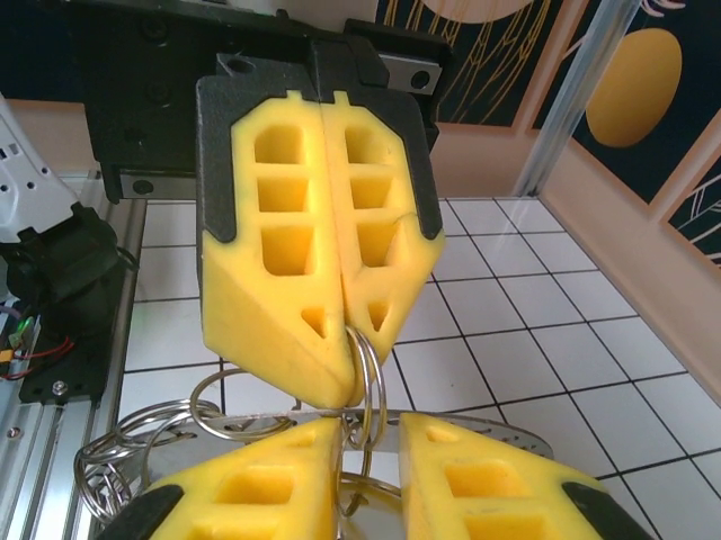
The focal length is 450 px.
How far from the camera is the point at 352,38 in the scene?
4.55 inches

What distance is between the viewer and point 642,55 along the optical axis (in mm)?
683

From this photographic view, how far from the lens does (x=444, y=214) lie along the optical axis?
77.6cm

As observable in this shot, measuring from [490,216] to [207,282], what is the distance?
2.508 feet

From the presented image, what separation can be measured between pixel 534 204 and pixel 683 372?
386mm

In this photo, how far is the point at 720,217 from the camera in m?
0.590

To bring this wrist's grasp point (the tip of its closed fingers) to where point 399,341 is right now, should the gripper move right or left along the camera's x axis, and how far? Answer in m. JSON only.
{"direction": "right", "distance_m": 0.047}

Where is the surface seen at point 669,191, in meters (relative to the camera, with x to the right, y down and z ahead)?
(0.460, -0.123, 0.654)

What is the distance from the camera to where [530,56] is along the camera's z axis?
2.431ft

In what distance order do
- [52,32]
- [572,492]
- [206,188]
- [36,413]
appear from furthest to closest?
[52,32] → [36,413] → [206,188] → [572,492]

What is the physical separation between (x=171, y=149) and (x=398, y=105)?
0.213ft

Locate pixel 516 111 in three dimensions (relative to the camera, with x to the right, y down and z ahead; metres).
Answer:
(0.287, -0.299, 0.811)

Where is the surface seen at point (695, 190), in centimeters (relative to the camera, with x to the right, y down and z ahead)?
(47.1, -11.8, 61.9)

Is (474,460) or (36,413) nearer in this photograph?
(474,460)

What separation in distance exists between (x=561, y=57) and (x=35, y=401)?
34.88 inches

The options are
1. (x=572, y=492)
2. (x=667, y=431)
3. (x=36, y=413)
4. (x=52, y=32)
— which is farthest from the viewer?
(x=52, y=32)

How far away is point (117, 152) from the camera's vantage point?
121mm

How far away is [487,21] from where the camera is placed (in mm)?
685

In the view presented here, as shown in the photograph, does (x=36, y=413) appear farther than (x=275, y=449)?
Yes

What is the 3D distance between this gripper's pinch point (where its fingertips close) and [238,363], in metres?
0.033

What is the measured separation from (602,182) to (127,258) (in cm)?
76.0

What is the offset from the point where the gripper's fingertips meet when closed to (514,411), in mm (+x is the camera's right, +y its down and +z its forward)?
(175, 123, 416)

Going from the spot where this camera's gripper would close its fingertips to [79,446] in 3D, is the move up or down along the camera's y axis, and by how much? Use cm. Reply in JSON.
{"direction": "down", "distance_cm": 12.3}

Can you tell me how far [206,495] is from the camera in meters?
0.062

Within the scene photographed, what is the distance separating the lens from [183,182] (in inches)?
5.47

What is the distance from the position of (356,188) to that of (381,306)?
0.087ft

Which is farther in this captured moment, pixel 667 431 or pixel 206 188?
pixel 667 431
